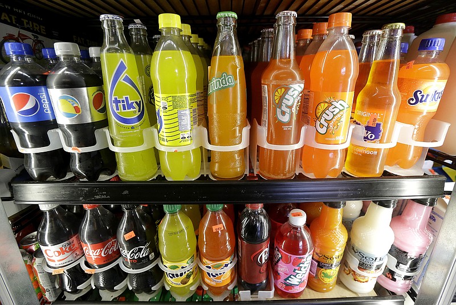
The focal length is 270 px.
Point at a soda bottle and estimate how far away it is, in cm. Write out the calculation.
Pixel: (281, 102)
Endpoints: (277, 178), (286, 11)
Span in the image = √((286 − 277)² + (178 − 11)²) = 167 px
Actual span ≈ 24.3 cm
Distance from the camera = focal length × actual span / span in the image = 270 × 24.3 / 167 = 39.3 cm
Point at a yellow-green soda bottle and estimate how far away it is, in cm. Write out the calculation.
Pixel: (175, 99)
Endpoints: (169, 13), (181, 179)
Span in the image = √((181 − 169)² + (179 − 13)²) = 166 px
Actual span ≈ 23.4 cm
Distance from the camera = focal length × actual span / span in the image = 270 × 23.4 / 166 = 38.1 cm
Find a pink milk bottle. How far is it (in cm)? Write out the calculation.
Pixel: (407, 245)
Endpoints: (393, 291), (422, 199)
Span in the image = √((422 − 393)² + (291 − 199)²) = 96 px
Actual span ≈ 17.6 cm
Distance from the camera = focal length × actual span / span in the image = 270 × 17.6 / 96 = 49.5 cm
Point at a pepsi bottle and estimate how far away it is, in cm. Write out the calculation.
Pixel: (79, 110)
Endpoints: (63, 42), (95, 180)
Span in the image = √((95 − 63)² + (180 − 42)²) = 142 px
Actual span ≈ 20.3 cm
Distance from the camera = focal length × actual span / span in the image = 270 × 20.3 / 142 = 38.6 cm
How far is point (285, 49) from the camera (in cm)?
38.9
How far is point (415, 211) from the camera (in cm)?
49.1
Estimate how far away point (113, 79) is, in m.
0.376
